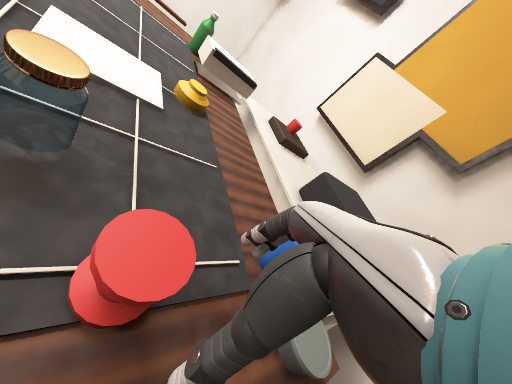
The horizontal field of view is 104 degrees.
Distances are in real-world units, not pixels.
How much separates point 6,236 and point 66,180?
8.6 cm

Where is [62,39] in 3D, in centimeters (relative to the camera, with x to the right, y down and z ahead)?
(-36.0, -28.4, 37.3)

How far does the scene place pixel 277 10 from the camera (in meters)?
2.119

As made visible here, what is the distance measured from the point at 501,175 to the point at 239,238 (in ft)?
3.657

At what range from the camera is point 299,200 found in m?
0.827

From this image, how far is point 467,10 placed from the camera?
0.948m

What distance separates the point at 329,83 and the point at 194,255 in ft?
5.398

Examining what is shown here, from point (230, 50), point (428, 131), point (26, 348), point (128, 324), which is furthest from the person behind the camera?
point (230, 50)

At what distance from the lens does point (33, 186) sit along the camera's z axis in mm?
230

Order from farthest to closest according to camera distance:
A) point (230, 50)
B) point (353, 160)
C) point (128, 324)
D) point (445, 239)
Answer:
1. point (230, 50)
2. point (353, 160)
3. point (445, 239)
4. point (128, 324)

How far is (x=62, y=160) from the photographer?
10.52 inches

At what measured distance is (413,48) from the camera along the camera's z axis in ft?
3.745

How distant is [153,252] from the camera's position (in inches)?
7.41

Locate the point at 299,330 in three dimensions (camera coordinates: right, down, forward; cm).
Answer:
(1.7, 5.5, 8.0)

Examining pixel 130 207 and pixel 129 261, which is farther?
pixel 130 207

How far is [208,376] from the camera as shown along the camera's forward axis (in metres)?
0.095

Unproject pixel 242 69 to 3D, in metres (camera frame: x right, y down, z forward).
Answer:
(-0.059, -0.532, 0.871)

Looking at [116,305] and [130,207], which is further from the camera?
[130,207]

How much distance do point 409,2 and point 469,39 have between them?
1.756ft

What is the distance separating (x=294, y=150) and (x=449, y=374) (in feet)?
3.827

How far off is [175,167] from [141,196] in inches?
4.25

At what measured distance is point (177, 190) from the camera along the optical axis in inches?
14.86

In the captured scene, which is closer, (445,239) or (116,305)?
(116,305)
